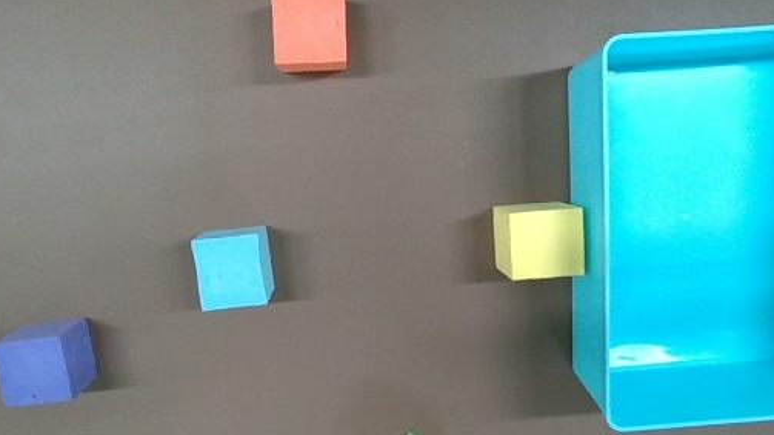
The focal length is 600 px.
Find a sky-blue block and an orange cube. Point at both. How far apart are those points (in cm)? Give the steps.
Sky-blue block: at (233, 260), depth ~ 50.9 cm
Orange cube: at (308, 11), depth ~ 48.1 cm
Gap in the image plane ~ 21.3 cm
Depth gap = 50.9 - 48.1 = 2.8 cm
Total distance = sqrt(gap in the image plane**2 + depth gap**2) = sqrt(21.3**2 + 2.8**2) = 21.5 cm
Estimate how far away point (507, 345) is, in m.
0.588
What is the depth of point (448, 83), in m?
0.549
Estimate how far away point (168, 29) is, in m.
0.538
